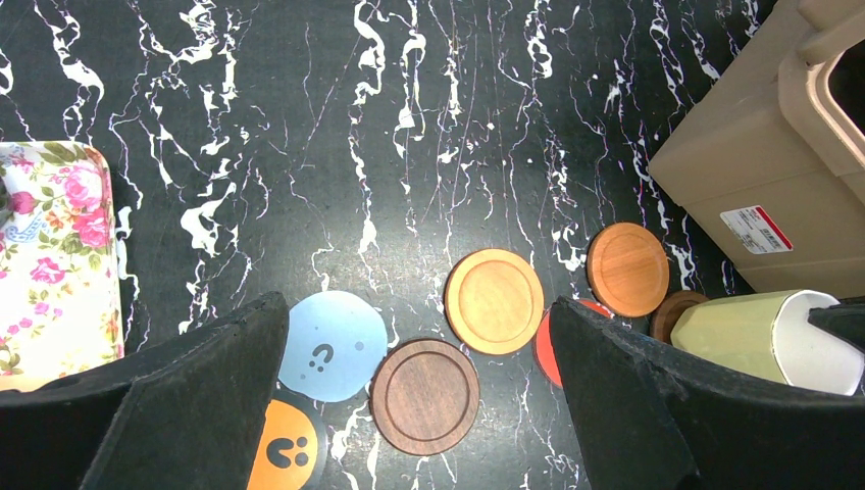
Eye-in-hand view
<question>To get to the floral tray near <61, 336> in this view, which way must the orange-brown coaster near <628, 267> slide, left or right? Return JSON.</question>
<answer>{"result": "left"}</answer>
<question>Which direction, right or left, would a robot push the floral tray near <61, 336> to get it to the yellow-orange coaster near <494, 291>? Return JSON.</question>
<answer>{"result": "right"}</answer>
